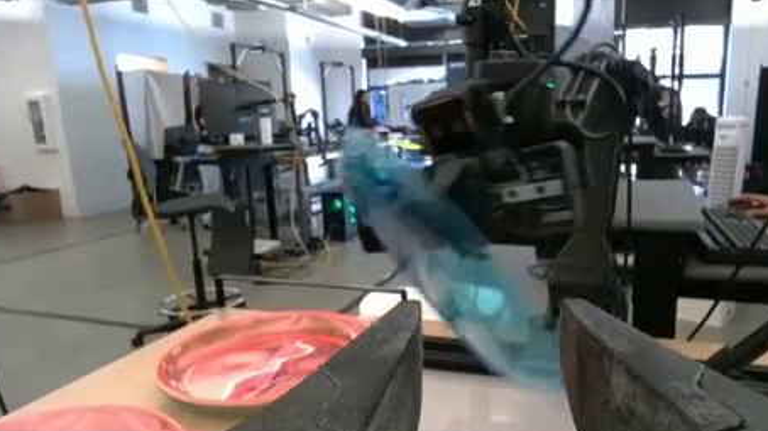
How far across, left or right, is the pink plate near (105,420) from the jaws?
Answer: 227 millimetres left
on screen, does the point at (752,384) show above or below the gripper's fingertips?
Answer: below
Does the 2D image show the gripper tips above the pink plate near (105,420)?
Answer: yes
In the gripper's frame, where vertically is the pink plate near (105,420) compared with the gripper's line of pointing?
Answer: 173 millimetres down
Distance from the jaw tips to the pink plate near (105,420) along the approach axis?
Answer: 189 millimetres
